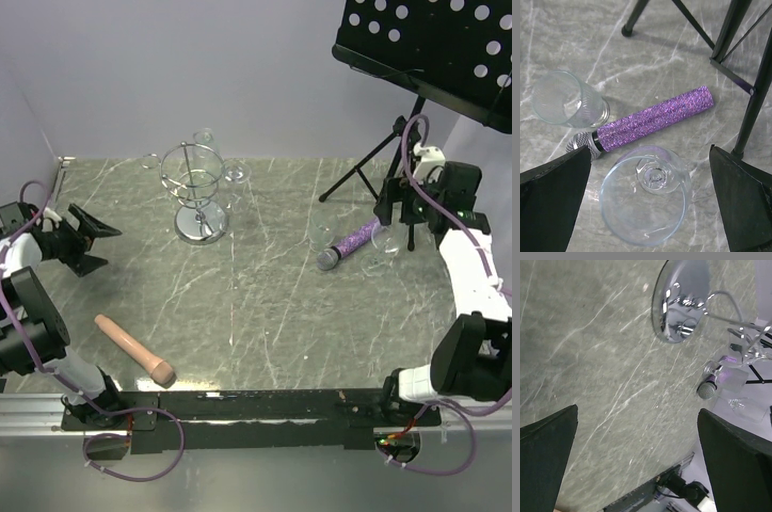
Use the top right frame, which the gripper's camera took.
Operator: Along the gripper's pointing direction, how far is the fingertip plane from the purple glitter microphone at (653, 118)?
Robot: 0.126 m.
